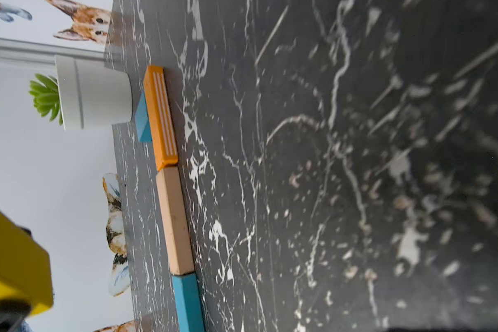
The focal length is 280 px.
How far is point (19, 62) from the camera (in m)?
0.610
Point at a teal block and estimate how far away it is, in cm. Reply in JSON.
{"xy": [184, 284], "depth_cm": 22.2}
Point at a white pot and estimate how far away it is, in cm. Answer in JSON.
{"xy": [94, 87], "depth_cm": 36.3}
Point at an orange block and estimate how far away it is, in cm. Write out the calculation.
Pixel: (160, 118)
Opposite edges: (151, 65), (168, 166)
Apparent span = sqrt((168 - 151)**2 + (166 - 65)**2) = 102 px
Actual span ~ 8.2 cm
Distance from the camera = focal length * actual span / apparent span = 280 * 8.2 / 102 = 22.5 cm
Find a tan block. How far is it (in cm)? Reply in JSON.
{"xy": [168, 181], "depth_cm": 22.8}
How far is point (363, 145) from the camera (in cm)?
8.5
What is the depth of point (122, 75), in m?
0.374
